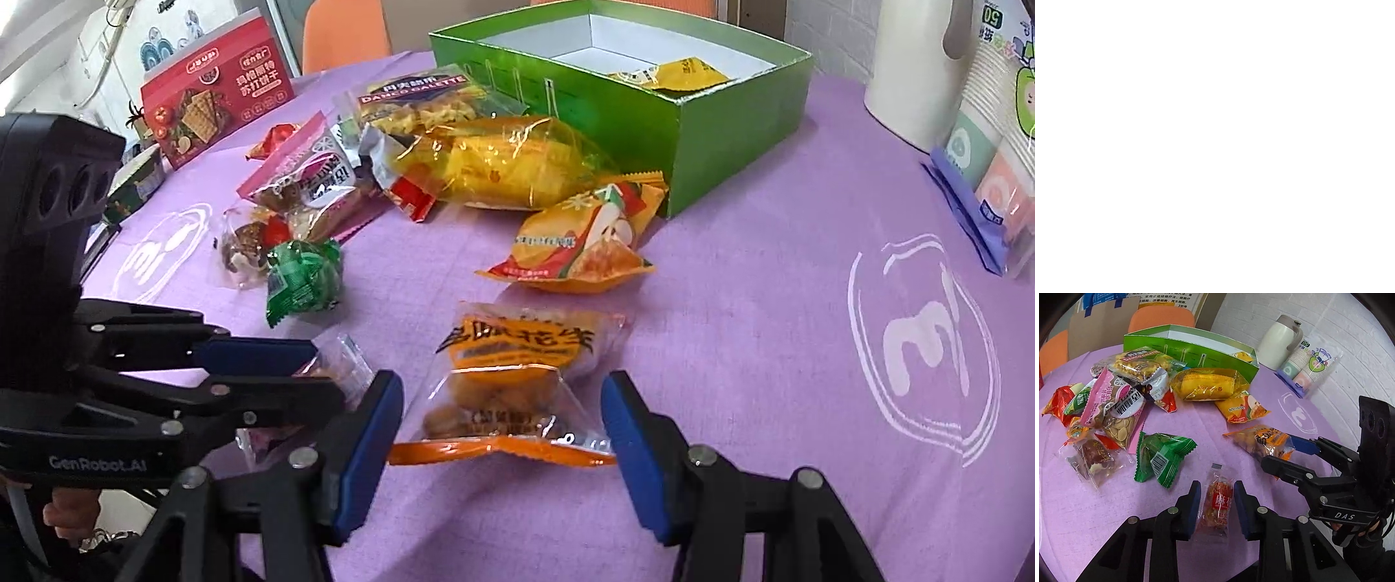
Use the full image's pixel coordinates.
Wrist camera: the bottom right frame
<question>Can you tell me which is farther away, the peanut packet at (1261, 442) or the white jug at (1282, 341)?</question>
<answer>white jug</answer>
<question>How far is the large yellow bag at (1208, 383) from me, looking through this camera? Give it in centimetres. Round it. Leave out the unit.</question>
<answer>16</answer>
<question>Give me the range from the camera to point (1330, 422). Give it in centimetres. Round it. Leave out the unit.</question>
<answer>39</answer>
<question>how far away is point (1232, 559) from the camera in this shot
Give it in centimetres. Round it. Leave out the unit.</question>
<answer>10</answer>
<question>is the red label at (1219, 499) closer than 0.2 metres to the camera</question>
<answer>Yes.</answer>
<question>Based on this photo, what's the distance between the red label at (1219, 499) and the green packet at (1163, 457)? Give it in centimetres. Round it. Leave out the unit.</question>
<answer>6</answer>
